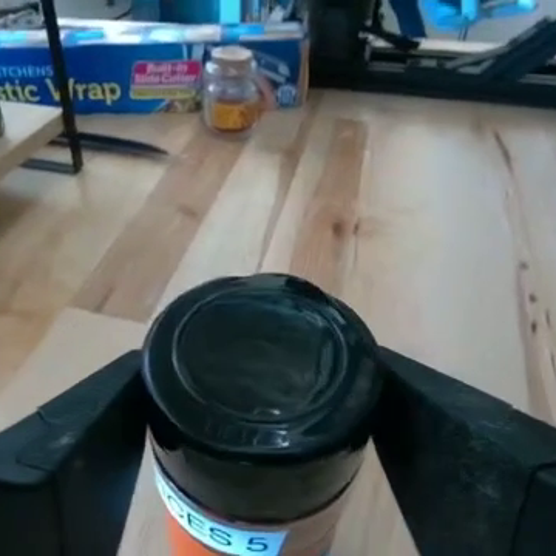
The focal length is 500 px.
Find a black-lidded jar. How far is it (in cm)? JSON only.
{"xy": [261, 376], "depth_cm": 8.9}
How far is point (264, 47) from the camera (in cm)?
39.3
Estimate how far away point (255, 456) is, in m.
0.080
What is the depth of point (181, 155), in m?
0.368
